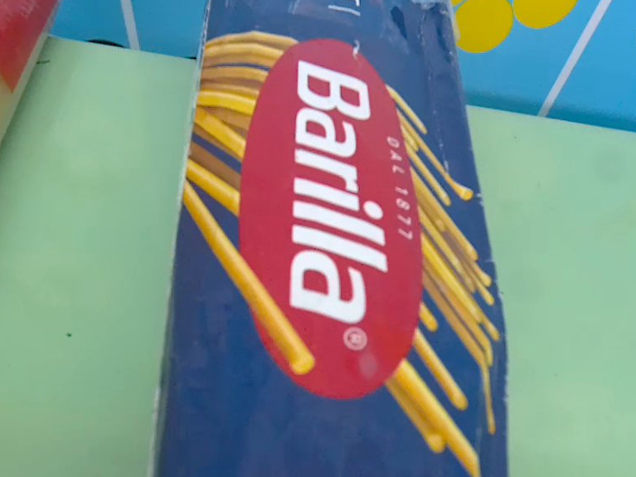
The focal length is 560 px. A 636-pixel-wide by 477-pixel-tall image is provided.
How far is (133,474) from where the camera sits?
0.364 feet

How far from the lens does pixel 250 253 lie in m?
0.090

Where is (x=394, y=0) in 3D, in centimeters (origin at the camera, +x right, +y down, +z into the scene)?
(2.0, -5.9, 15.5)

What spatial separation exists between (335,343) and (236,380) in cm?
1.6

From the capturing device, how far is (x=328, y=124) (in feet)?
0.382

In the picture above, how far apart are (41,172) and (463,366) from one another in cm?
12.2

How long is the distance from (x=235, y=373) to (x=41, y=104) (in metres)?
0.124

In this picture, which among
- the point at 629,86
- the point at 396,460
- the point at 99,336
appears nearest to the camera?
the point at 396,460

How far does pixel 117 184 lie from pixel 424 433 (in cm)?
11.1

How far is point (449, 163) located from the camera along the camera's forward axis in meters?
0.121

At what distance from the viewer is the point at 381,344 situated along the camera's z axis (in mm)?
85

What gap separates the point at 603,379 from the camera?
0.141m

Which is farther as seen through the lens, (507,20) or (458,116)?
(507,20)

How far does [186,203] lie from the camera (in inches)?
3.84

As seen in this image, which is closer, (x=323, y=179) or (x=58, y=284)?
(x=323, y=179)

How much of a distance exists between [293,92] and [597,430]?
0.104 m

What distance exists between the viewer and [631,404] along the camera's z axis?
138 mm

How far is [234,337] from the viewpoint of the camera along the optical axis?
8.1cm

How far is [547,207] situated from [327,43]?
0.282 feet

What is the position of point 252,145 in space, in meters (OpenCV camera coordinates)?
(-0.012, -0.016, 0.107)

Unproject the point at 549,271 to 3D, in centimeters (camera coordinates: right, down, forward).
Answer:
(6.6, 0.9, 15.9)

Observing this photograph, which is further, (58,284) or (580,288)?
(580,288)

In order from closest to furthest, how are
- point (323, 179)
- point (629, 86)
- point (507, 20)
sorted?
1. point (323, 179)
2. point (507, 20)
3. point (629, 86)
